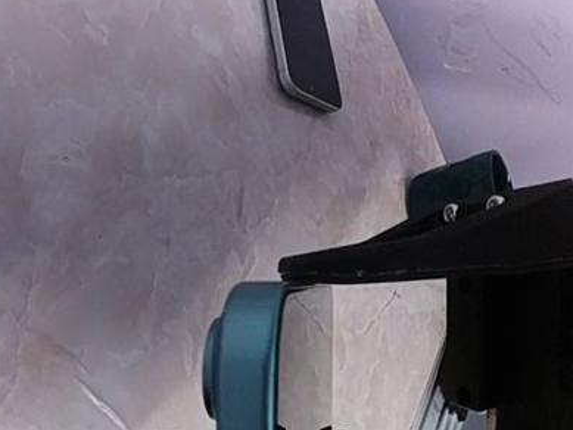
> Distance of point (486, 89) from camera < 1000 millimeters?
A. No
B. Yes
B.
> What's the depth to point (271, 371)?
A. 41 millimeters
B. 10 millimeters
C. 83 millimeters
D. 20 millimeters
C.
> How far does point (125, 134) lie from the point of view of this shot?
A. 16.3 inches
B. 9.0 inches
B.
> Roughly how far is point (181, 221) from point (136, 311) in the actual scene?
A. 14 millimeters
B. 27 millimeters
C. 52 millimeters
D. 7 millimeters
C.
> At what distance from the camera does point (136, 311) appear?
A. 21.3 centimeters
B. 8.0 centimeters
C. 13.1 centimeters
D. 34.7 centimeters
A.
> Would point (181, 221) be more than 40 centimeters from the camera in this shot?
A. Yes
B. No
B.
